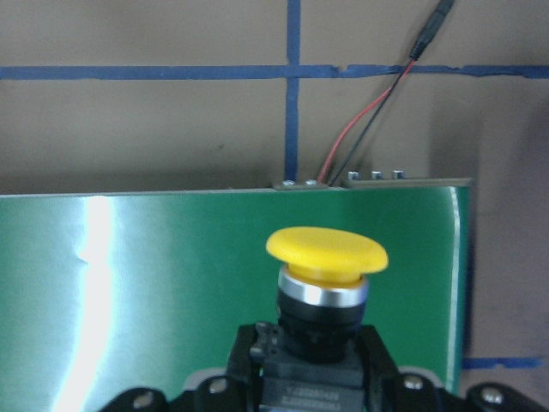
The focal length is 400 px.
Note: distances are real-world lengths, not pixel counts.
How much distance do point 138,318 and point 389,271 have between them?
0.163 metres

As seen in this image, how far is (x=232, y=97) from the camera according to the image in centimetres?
31.0

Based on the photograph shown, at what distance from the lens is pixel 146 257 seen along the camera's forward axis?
9.90 inches

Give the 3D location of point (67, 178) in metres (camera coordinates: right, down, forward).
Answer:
(-0.166, -0.022, 0.316)

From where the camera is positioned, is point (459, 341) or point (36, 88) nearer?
point (459, 341)

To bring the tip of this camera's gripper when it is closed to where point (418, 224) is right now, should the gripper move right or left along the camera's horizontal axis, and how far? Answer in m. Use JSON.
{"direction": "right", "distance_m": 0.077}

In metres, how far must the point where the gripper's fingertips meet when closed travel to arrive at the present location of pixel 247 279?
0.099

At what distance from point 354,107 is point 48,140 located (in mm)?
241

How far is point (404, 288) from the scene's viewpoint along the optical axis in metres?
0.256

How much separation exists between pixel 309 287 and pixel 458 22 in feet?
0.891

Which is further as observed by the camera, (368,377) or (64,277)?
(64,277)

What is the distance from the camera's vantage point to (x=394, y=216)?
0.249 metres

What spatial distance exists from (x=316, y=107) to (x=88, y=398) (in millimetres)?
260

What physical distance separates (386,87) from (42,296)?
11.18 inches

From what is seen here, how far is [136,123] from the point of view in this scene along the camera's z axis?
312 millimetres

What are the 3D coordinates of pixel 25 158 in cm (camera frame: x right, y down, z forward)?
(-19.8, -3.8, 31.4)

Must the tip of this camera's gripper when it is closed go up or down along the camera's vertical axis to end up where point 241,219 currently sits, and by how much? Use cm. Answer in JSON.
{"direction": "up", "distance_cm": 4.9}

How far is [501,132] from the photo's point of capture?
1.029ft

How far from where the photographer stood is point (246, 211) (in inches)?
9.73

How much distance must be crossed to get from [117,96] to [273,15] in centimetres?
13.5

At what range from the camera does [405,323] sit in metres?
0.258

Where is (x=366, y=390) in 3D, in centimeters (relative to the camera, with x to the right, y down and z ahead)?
(3.1, 6.2, 13.5)

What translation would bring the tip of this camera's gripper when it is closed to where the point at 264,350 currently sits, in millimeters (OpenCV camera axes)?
(-16, -9, -25)

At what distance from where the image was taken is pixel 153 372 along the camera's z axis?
0.259 m

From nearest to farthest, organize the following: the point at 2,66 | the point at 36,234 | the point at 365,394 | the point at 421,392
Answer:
the point at 421,392
the point at 365,394
the point at 36,234
the point at 2,66

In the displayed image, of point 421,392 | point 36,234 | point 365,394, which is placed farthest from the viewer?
point 36,234

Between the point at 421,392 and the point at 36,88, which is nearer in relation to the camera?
the point at 421,392
